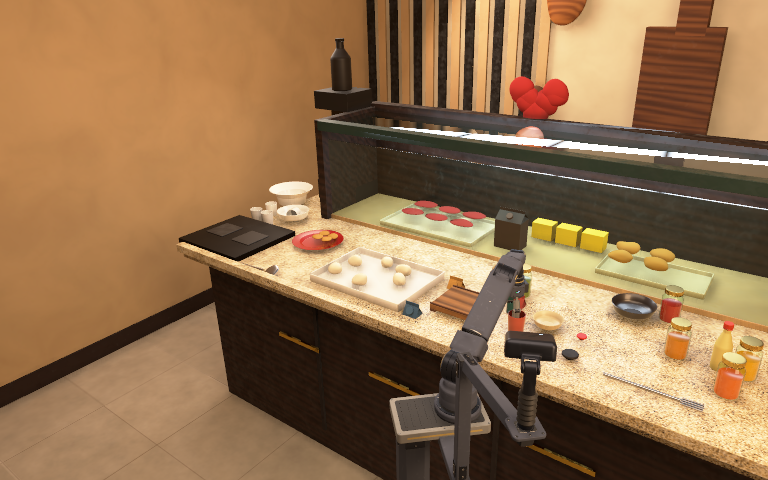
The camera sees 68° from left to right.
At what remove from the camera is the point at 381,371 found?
241.1cm

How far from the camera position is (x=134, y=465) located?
109.38 inches

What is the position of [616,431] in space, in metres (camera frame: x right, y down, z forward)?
(0.739, 0.609, 1.815)

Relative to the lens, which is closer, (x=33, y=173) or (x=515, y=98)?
(x=515, y=98)

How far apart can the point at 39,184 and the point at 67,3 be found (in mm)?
976

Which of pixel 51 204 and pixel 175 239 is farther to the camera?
pixel 175 239

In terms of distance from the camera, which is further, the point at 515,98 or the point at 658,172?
the point at 515,98

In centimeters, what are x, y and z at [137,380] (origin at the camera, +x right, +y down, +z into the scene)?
(-146.9, 83.7, 340.3)

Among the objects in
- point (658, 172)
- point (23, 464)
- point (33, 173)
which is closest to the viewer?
point (658, 172)

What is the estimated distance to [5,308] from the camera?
3114mm

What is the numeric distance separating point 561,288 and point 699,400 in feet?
2.467

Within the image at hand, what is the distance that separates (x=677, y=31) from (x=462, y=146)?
6.339 ft

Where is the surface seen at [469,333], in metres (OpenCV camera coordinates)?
(0.236, 0.258, 1.576)

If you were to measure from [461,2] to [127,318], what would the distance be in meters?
3.324

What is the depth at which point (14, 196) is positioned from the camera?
9.935 feet

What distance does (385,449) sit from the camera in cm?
257.2

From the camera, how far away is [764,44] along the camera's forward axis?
3.349 meters

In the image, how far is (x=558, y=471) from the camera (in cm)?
201.1

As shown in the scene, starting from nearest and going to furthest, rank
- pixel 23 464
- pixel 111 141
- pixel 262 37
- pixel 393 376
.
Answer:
pixel 393 376, pixel 23 464, pixel 111 141, pixel 262 37

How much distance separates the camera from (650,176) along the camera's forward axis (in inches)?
81.24

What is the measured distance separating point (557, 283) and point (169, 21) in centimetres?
278.0

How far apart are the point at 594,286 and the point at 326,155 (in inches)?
59.55

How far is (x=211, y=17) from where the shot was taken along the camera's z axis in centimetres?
373.4
